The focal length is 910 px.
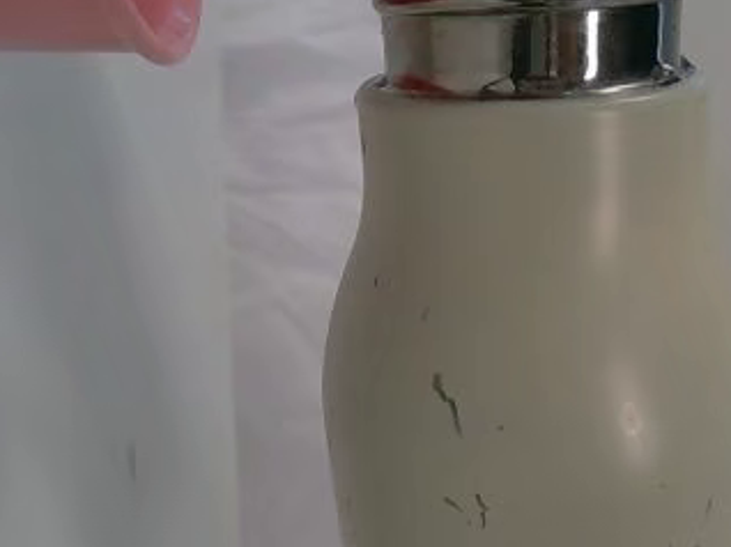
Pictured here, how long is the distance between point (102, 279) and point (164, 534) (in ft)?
0.345

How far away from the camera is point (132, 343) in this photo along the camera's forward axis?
36.0 centimetres

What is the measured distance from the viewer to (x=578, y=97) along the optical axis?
0.113 m

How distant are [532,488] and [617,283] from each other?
0.102 ft

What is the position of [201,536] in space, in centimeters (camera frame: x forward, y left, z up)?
(41.6, 7.4, -12.0)

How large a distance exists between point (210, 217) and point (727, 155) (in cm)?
43.4

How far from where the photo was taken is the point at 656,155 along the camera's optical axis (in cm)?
11.6

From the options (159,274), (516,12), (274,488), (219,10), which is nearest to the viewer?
(516,12)

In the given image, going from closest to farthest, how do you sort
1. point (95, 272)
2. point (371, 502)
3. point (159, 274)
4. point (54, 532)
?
point (371, 502), point (54, 532), point (95, 272), point (159, 274)

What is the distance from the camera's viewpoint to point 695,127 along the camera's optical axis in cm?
12.0

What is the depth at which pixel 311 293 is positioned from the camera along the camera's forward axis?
0.598m

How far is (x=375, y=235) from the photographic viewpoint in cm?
13.0

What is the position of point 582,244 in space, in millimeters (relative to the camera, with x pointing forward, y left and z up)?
(116, -28, 4)

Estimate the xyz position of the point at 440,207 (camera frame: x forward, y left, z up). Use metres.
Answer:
(0.121, -0.010, 0.008)

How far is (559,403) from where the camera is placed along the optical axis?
119 mm

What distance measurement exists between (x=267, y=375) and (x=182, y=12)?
0.452m

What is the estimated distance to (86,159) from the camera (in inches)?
13.33

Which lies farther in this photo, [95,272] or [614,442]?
[95,272]

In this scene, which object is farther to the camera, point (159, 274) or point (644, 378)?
point (159, 274)

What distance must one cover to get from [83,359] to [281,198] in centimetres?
32.6

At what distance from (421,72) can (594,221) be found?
3.0cm

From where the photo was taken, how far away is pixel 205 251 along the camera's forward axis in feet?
1.618

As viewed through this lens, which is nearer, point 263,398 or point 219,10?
point 263,398
